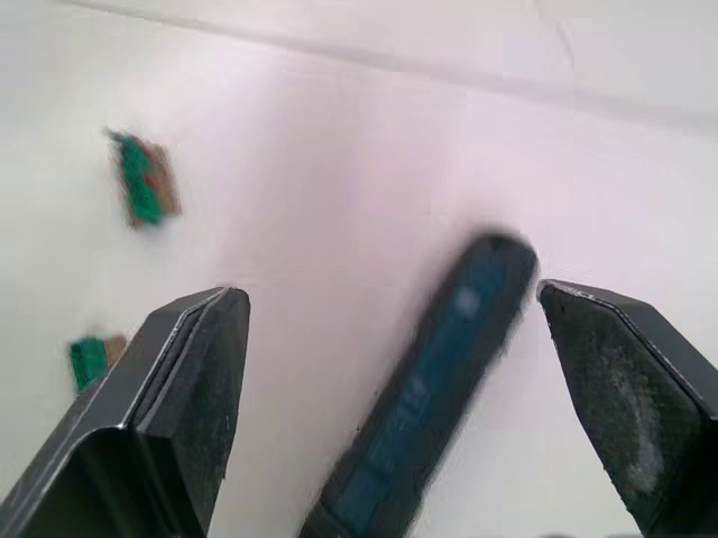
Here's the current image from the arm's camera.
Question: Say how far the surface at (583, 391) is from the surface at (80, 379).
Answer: ~21.2cm

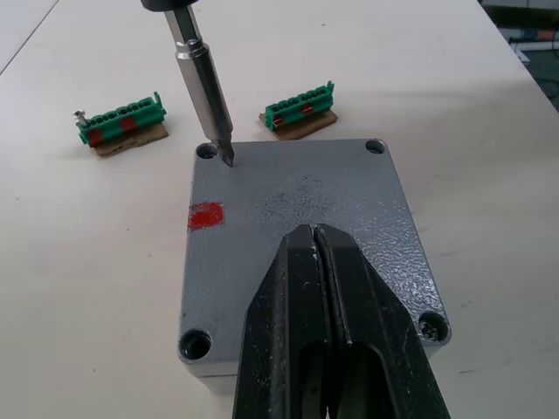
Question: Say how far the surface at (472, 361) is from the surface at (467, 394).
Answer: ~1.2cm

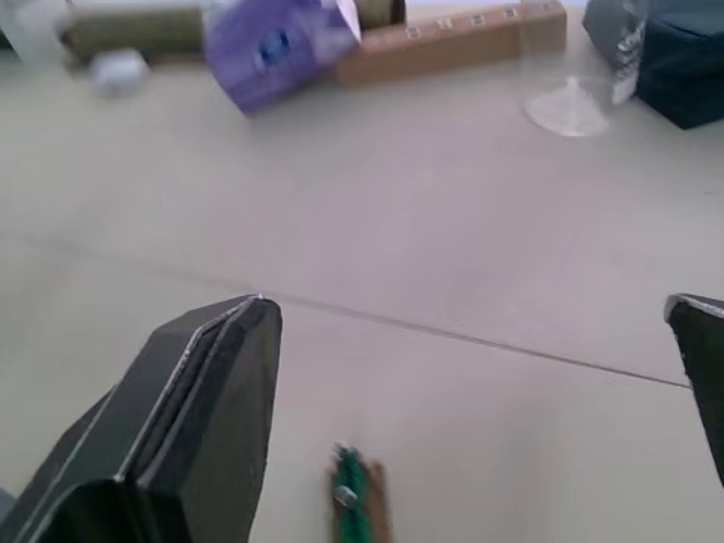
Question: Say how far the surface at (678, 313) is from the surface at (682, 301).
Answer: ~0.2cm

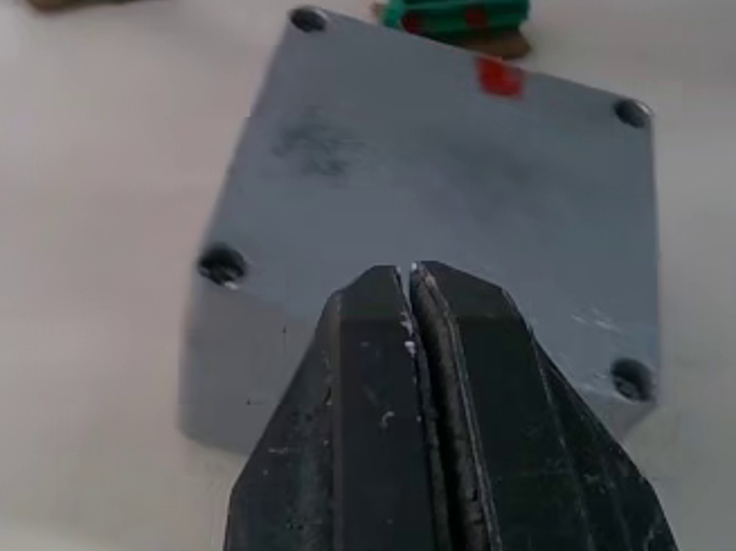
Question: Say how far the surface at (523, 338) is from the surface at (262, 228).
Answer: ~7.3cm

